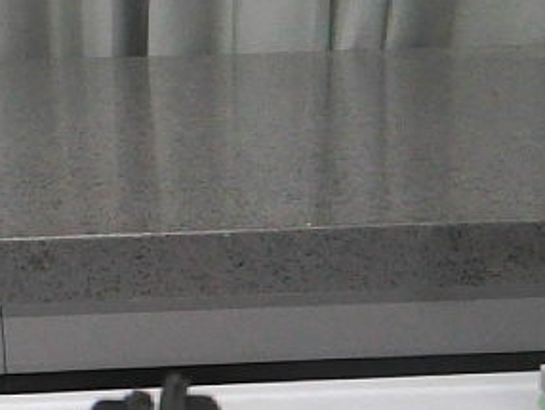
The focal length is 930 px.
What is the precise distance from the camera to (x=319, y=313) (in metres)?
0.554

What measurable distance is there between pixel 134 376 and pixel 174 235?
0.099 m

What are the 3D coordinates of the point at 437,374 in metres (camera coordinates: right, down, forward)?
(0.097, 0.101, 0.570)

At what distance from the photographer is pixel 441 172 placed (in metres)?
0.628

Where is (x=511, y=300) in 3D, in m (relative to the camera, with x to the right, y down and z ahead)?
(0.135, 0.055, 0.557)

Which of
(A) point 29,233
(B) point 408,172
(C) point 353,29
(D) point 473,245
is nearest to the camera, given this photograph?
(A) point 29,233

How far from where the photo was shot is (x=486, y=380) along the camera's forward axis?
1.858 ft

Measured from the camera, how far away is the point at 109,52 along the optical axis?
110.5 centimetres

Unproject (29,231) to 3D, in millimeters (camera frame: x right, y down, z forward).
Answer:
(-135, 15, 509)

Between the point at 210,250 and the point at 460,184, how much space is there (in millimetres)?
178

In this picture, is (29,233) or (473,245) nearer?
(29,233)

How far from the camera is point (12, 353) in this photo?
52.9 centimetres

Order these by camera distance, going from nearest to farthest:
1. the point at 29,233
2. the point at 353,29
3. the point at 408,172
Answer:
the point at 29,233
the point at 408,172
the point at 353,29

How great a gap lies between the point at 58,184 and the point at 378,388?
0.782 feet

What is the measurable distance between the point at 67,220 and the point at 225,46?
655 mm

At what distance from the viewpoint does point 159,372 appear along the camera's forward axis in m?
0.553

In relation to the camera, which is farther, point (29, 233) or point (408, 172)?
point (408, 172)

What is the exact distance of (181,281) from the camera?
51.9 cm

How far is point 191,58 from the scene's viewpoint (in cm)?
108.8

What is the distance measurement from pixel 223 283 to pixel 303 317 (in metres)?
0.059

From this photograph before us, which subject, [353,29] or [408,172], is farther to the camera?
[353,29]

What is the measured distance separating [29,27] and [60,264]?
67.4 centimetres

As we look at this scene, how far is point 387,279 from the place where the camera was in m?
0.540
